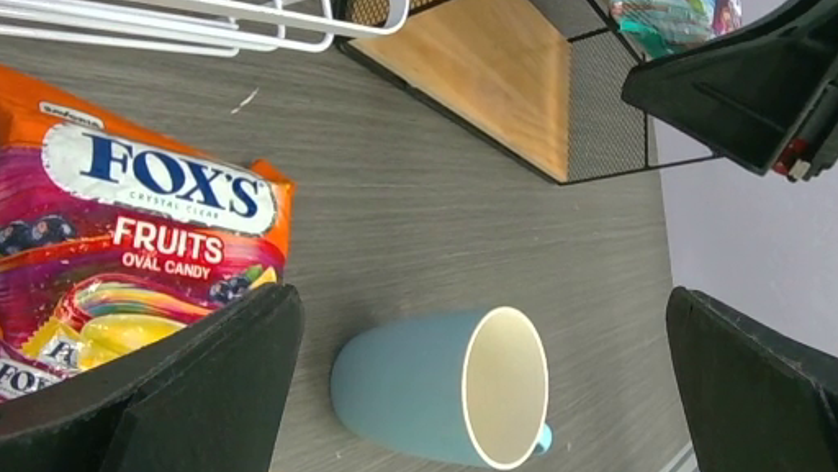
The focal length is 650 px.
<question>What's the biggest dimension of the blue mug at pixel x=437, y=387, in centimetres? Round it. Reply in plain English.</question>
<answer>Judging from the image, the blue mug at pixel x=437, y=387 is about 12 centimetres long.</answer>
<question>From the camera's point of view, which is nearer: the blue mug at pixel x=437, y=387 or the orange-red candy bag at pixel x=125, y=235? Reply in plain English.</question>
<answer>Of the blue mug at pixel x=437, y=387 and the orange-red candy bag at pixel x=125, y=235, the lower depth value goes to the orange-red candy bag.</answer>
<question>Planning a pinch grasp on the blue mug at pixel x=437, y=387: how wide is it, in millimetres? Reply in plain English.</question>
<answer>The true width of the blue mug at pixel x=437, y=387 is 71 millimetres.</answer>
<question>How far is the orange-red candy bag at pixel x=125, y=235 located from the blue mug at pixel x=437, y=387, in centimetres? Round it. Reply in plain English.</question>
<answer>A string stretched from the orange-red candy bag at pixel x=125, y=235 to the blue mug at pixel x=437, y=387 would measure 15 centimetres.</answer>
